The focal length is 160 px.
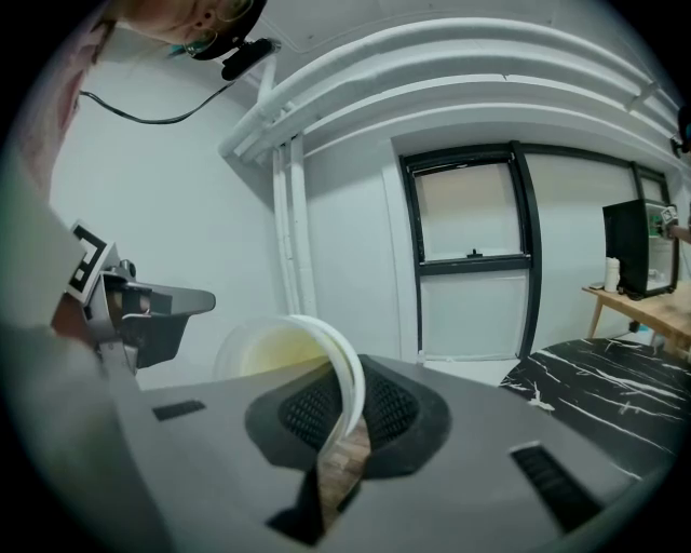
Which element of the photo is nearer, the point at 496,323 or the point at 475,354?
the point at 496,323

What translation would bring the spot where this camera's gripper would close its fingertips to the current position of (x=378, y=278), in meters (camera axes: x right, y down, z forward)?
(0.192, -0.025, 0.942)

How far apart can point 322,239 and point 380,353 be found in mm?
956

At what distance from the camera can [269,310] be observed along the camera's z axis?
128.1cm

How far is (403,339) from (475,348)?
699mm

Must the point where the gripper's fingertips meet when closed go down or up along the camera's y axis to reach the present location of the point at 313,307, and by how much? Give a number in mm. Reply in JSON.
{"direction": "down", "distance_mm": 171}

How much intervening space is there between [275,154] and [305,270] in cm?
94.1

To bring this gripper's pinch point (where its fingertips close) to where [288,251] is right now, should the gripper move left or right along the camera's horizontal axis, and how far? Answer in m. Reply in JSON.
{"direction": "left", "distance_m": 0.414}

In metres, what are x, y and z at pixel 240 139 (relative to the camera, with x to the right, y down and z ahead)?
(-0.774, -0.944, 0.824)

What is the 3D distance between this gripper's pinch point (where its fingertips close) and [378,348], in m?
1.153

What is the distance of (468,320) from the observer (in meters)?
1.090

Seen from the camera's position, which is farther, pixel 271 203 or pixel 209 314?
pixel 271 203

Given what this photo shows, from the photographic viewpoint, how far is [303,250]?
1.027 meters

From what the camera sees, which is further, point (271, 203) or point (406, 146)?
point (271, 203)

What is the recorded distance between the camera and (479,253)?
1010 mm

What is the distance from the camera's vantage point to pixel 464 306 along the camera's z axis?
1.091 metres

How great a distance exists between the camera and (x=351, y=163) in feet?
3.323

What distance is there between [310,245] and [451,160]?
1257 mm

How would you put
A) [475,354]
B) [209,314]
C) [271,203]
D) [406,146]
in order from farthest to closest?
[271,203]
[475,354]
[406,146]
[209,314]

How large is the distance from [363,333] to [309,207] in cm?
104.7

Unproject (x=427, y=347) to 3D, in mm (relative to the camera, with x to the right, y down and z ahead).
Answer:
(666, 637, 1268)

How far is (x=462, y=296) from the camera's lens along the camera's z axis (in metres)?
1.090

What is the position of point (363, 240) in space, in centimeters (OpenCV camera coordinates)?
(8.8, -22.1, 105.8)

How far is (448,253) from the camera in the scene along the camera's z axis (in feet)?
3.657

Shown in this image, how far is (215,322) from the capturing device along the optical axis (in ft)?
2.920

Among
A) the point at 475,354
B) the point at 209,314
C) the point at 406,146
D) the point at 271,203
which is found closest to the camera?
the point at 209,314

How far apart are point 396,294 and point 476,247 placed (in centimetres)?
71.0
